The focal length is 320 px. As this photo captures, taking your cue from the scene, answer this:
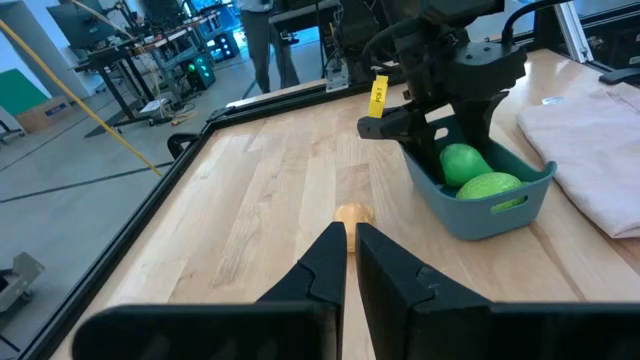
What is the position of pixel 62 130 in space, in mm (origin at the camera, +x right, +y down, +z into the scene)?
(-4171, -844, 5131)

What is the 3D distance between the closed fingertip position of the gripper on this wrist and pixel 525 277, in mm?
224

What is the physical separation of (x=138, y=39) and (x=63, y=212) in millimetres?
2064

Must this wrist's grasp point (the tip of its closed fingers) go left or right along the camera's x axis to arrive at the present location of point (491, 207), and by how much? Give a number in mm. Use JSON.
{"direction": "right", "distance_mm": 132}

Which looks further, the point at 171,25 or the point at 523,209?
the point at 171,25

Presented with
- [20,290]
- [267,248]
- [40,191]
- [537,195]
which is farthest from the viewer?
[40,191]

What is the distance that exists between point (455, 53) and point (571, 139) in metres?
0.196

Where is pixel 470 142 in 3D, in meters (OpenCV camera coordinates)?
(0.164, -0.045, 0.358)

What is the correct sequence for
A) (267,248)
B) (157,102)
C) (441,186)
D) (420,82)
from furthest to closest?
(157,102)
(267,248)
(441,186)
(420,82)

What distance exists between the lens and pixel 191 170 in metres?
0.618

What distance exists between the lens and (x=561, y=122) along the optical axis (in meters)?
0.396

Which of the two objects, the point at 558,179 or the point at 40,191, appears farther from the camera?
the point at 40,191

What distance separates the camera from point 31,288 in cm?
191.4

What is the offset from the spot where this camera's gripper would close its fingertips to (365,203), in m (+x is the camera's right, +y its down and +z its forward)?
(0.042, 0.006, 0.287)

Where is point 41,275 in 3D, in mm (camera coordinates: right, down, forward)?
(-1752, 575, 1995)

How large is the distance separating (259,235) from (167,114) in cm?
390.4

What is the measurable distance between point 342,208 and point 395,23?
201 millimetres

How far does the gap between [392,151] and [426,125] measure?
16.6cm

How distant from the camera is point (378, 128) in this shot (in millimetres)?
302

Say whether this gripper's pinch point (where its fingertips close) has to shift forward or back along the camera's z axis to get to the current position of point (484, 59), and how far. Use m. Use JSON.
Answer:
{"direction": "forward", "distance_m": 0.155}

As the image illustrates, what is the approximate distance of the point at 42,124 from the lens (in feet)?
17.215

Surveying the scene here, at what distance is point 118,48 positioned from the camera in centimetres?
352.4

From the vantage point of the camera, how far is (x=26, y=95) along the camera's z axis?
5.099 metres

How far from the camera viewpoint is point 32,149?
15.540ft

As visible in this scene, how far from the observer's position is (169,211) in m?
0.515

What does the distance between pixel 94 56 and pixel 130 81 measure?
45.2 centimetres

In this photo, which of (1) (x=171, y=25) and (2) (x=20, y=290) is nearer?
(2) (x=20, y=290)
